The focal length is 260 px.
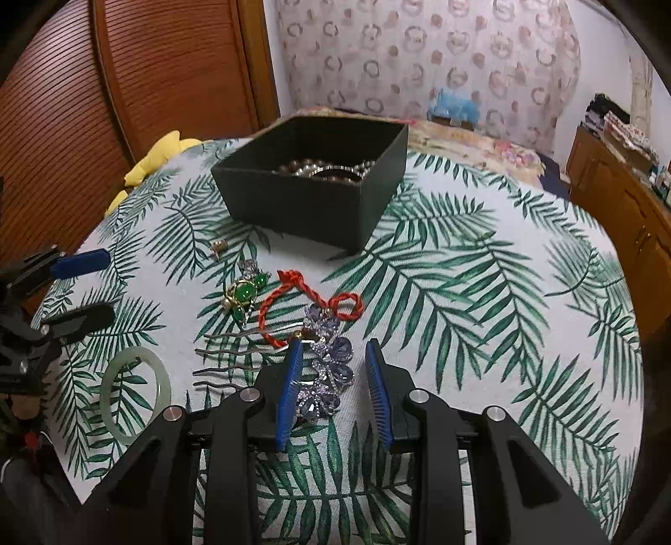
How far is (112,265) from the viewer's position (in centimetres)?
20.9

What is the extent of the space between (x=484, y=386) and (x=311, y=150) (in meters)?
0.27

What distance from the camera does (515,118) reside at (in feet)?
4.00

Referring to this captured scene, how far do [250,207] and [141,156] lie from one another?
918 millimetres

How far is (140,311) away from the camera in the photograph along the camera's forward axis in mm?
168

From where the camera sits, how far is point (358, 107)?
1745 millimetres

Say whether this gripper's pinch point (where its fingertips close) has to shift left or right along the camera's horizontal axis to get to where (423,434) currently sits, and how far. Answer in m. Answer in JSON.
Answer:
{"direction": "right", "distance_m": 0.025}

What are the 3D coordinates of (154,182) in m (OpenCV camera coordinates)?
(-0.294, -0.165, 0.323)

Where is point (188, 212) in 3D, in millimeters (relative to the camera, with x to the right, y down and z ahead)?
(-160, -78, 244)

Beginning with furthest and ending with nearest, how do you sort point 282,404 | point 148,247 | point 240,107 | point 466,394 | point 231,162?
point 240,107 → point 148,247 → point 231,162 → point 466,394 → point 282,404

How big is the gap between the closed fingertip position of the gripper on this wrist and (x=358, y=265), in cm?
6.9

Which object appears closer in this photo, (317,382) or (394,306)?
(317,382)

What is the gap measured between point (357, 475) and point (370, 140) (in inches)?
10.52

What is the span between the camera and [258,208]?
0.19 m

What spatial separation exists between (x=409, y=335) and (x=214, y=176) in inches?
7.32

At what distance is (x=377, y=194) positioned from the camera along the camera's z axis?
172 millimetres

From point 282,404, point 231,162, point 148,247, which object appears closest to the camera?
point 282,404

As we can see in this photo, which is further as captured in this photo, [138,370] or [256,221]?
[256,221]

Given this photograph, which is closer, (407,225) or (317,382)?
(317,382)

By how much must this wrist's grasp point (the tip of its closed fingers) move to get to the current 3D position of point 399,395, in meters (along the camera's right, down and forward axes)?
(0.021, 0.002, -0.048)

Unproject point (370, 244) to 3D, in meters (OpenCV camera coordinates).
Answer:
(0.027, -0.028, 0.187)

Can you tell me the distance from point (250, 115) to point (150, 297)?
133.6 centimetres

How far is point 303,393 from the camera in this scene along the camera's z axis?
122 millimetres

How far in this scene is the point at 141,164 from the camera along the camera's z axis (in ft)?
1.69

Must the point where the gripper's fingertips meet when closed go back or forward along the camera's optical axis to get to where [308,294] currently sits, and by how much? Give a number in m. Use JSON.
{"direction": "forward", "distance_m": 0.035}

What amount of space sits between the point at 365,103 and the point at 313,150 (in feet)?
6.38

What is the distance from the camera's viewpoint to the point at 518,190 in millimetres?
223
